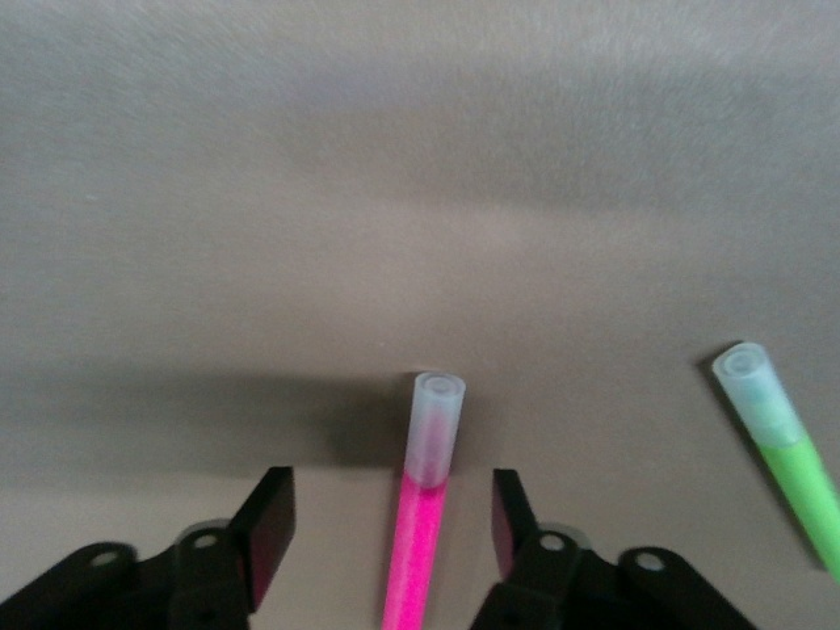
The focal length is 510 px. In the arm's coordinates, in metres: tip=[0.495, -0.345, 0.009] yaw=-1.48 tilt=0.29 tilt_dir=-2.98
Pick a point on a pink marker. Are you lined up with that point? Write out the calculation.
Pink marker: pixel (418, 553)
Spot straight below the gripper: (393, 487)
Error right in the picture ≈ 0.008 m
Error up in the picture ≈ -0.024 m
Picture right, in the arm's axes = (cos(yaw), sin(yaw)) = (cos(-1.48), sin(-1.48)) = (0.091, -0.996)
Picture up, in the arm's axes = (-sin(yaw), cos(yaw)) = (0.996, 0.091)
Move = error right · picture right + error up · picture up = 0.008 · (0.091, -0.996) + (-0.024) · (0.996, 0.091) = (-0.023, -0.010) m
New position = tip + move = (0.495, -0.345) + (-0.023, -0.010) = (0.472, -0.355) m
Length of the move = √((-0.023)² + (-0.010)²) = 0.025 m
Lined up (within 0.02 m)? 0.025 ≥ 0.02, so no
